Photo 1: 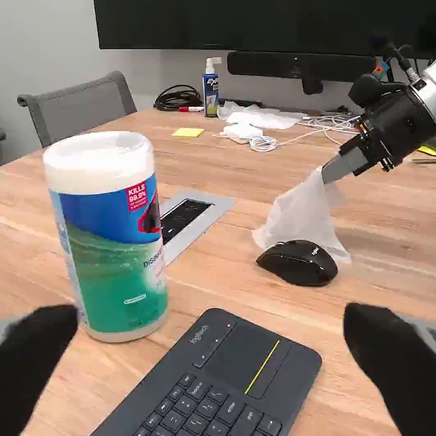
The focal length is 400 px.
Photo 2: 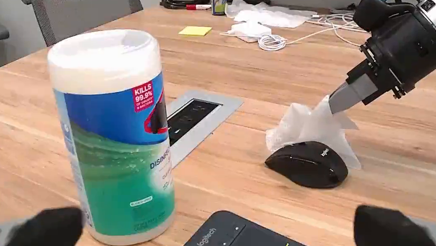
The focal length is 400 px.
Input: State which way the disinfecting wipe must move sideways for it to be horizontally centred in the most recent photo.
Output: right
